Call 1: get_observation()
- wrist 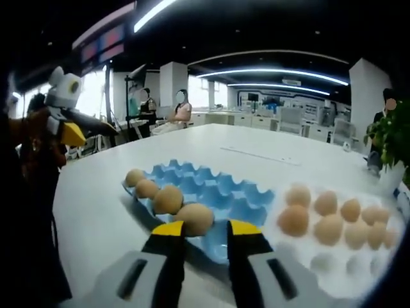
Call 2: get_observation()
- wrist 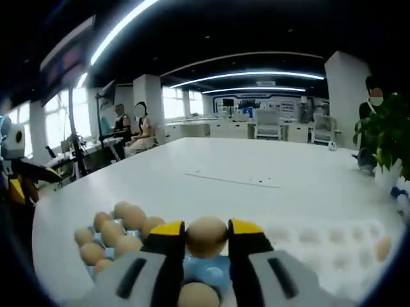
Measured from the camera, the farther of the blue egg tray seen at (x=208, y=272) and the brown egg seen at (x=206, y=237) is the blue egg tray.
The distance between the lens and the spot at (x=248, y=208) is 247 millimetres.
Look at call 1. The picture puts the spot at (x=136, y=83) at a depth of 1454 millimetres.
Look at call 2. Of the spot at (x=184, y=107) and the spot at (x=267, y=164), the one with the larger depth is the spot at (x=184, y=107).
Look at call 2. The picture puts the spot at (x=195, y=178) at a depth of 397 millimetres.
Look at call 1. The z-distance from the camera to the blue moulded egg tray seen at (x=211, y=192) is 196 millimetres.
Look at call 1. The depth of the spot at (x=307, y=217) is 109 millimetres.
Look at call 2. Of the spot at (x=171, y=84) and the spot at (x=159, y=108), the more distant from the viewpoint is the spot at (x=171, y=84).
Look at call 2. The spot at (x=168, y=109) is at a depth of 5164 millimetres.
